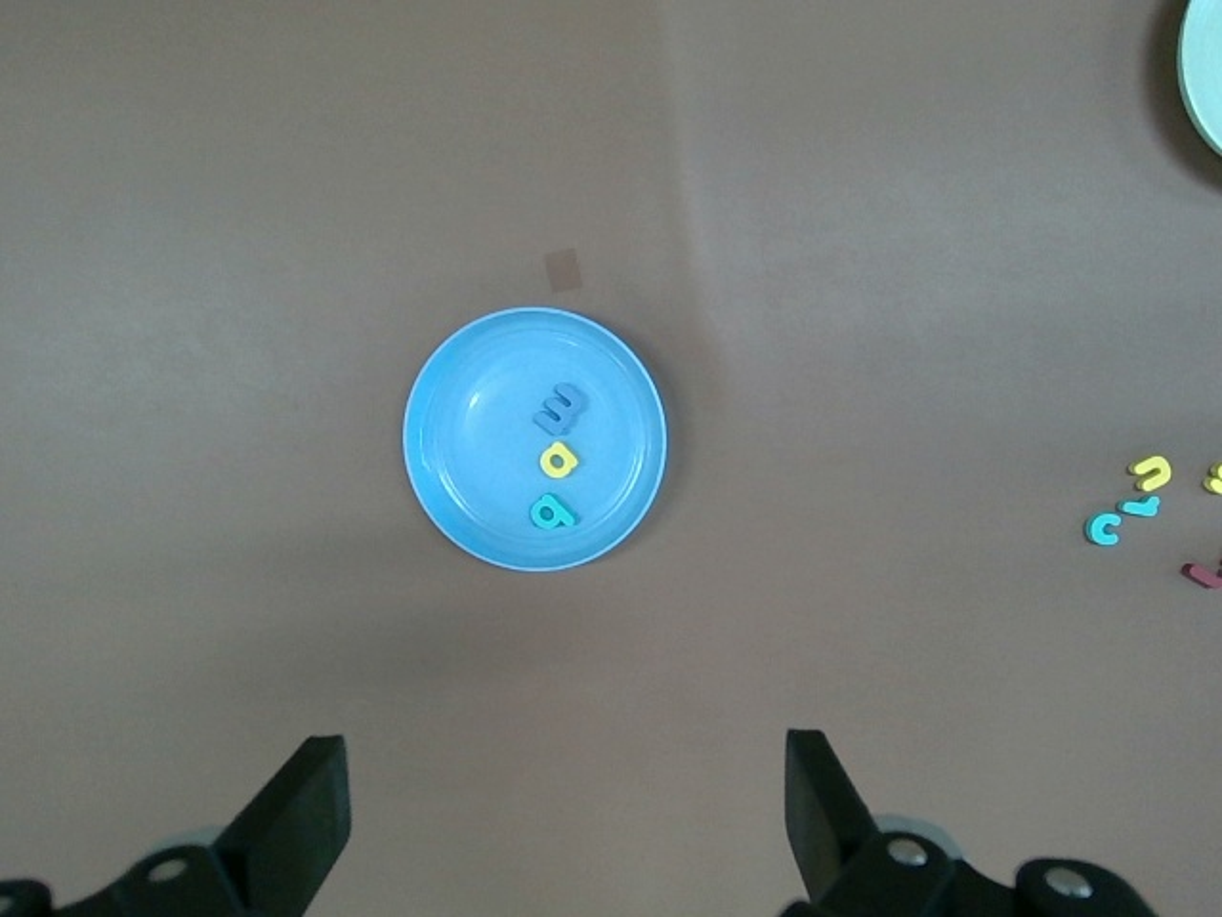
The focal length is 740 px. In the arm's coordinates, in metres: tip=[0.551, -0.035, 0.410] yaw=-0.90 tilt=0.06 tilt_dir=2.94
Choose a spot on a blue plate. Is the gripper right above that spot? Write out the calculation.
Blue plate: at (537, 421)
Where the gripper would land: (629, 479)
Gap right in the image ≈ -0.070 m
Gap up in the image ≈ 0.045 m
Image right, in the arm's axes = (cos(yaw), sin(yaw)) = (cos(-0.90), sin(-0.90)) = (0.622, -0.783)
Image up, in the arm's axes = (-sin(yaw), cos(yaw)) = (0.783, 0.622)
Move = gap right × image right + gap up × image up = -0.070 × (0.622, -0.783) + 0.045 × (0.783, 0.622) = (-0.008, 0.083) m
New position = tip + move = (0.551, -0.035) + (-0.008, 0.083) = (0.543, 0.048) m
Distance to move = √((-0.008)² + 0.083²) = 0.083 m
Lined up (within 0.02 m)? 0.083 ≥ 0.02, so no
